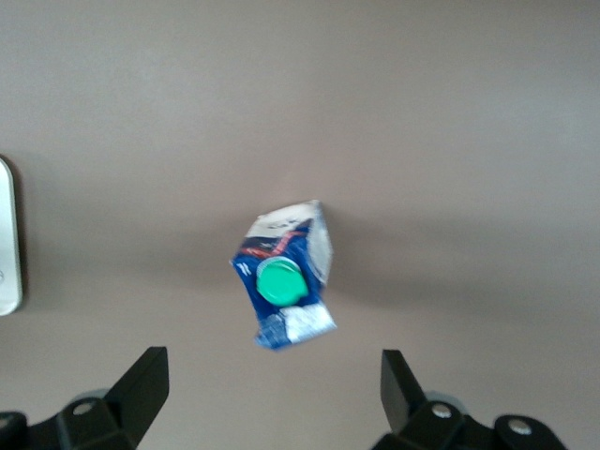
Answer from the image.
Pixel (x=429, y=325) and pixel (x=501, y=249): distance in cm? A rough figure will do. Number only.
13

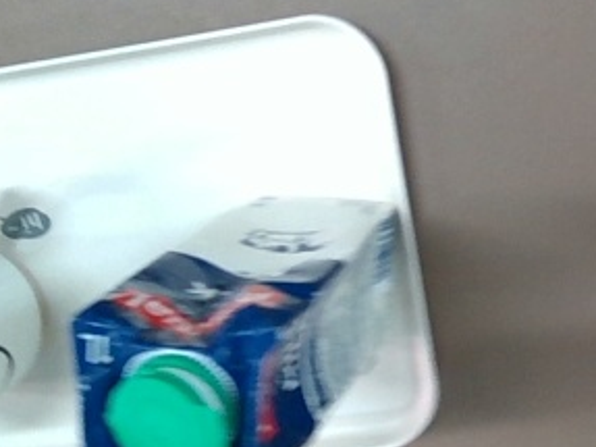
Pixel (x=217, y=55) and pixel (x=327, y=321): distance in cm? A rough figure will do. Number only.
17

